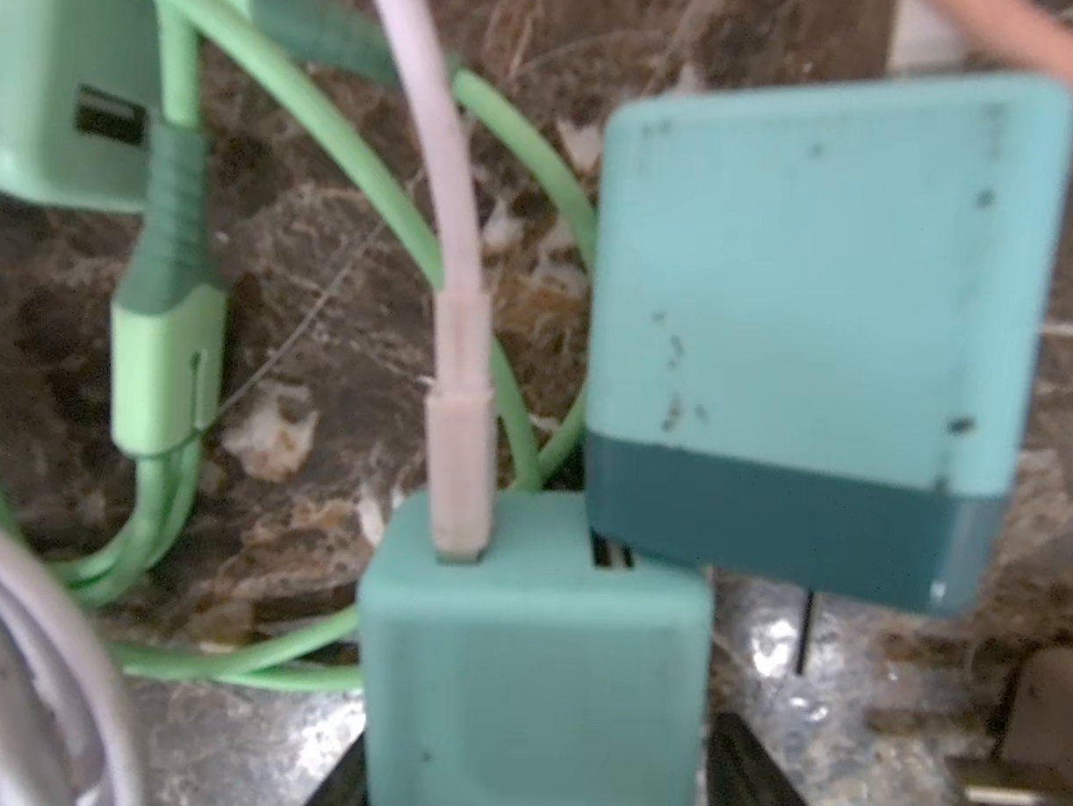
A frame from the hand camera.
Suppose the green plug at pixel (171, 294) gets nudged to the left in the picture; would it end up more centred?
A: no
B: yes
Answer: A
Which way do you tap the green plug at pixel (171, 294), left or right in this view, to open the gap between it and the teal charger plug at pixel (827, 247)?
A: right
B: left
Answer: B
Which thirds line could the teal charger plug at pixel (827, 247) reach without crossing the centre of the frame: left or right?
A: left
B: right
Answer: B
